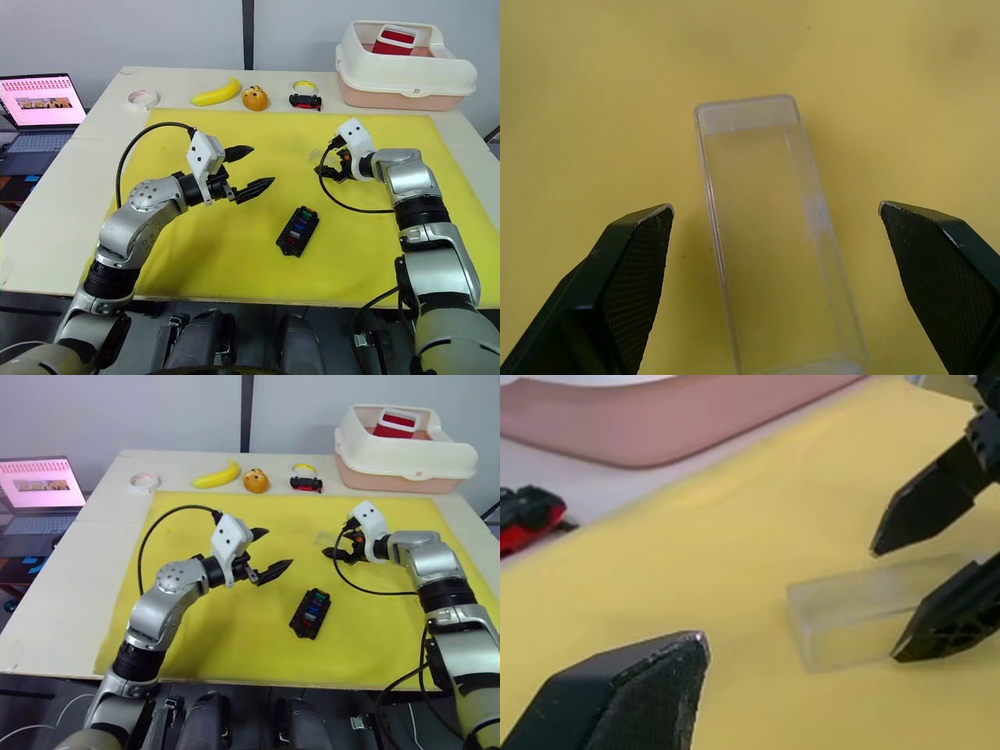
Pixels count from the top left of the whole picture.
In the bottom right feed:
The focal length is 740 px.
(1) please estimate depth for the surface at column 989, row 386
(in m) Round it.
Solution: 0.22 m
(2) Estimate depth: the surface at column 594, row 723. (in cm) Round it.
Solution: 7 cm
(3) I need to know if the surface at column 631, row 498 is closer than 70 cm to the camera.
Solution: yes
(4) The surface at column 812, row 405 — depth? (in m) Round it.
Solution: 0.58 m
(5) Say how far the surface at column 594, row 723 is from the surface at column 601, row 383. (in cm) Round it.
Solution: 43 cm
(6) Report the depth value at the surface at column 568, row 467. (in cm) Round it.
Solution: 53 cm
